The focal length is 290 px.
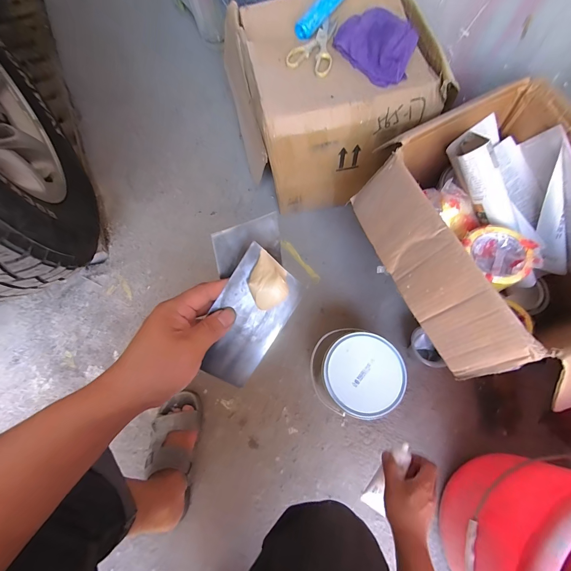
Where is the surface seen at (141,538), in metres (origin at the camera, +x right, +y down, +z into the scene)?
(-0.310, 0.542, 0.621)

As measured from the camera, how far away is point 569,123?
46.9cm

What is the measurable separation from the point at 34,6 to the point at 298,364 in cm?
215.6

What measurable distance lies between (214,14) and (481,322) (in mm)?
1332

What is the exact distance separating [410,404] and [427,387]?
0.056 meters

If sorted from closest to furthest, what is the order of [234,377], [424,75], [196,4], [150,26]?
[234,377]
[424,75]
[196,4]
[150,26]

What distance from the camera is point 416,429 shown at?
0.664 m

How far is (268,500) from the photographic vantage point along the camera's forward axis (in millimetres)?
618

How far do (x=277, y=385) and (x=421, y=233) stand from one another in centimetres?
46.3

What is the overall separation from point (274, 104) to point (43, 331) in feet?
2.664

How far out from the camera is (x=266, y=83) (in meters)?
0.600

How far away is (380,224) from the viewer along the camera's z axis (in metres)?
0.525

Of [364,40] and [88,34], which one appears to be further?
[88,34]

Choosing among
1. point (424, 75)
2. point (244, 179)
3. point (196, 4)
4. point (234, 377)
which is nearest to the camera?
point (234, 377)

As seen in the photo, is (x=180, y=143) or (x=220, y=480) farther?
(x=180, y=143)

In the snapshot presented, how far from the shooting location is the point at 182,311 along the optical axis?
25.9 centimetres

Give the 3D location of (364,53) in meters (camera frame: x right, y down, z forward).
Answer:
(0.167, -0.489, 0.609)

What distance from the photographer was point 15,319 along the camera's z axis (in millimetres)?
794

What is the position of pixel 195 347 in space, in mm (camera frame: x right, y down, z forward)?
(-76, 52, 244)

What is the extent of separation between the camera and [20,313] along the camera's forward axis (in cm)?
80.1

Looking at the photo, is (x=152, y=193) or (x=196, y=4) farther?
(x=196, y=4)

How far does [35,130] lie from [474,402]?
4.298 feet

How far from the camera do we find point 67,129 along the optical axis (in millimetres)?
1080
